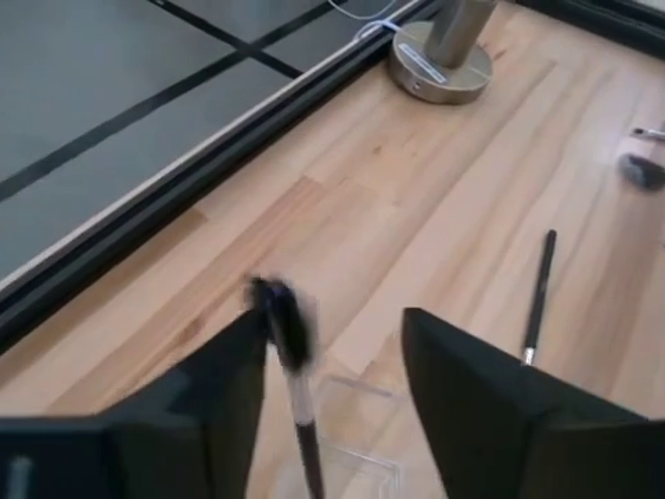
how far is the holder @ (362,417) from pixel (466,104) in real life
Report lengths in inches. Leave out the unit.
12.0
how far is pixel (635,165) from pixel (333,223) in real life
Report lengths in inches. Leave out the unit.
10.9
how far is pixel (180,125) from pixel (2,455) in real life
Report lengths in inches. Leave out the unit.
67.6
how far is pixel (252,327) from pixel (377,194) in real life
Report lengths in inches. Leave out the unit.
9.9
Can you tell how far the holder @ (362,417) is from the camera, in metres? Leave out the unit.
0.233
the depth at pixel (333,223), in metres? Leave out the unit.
0.308
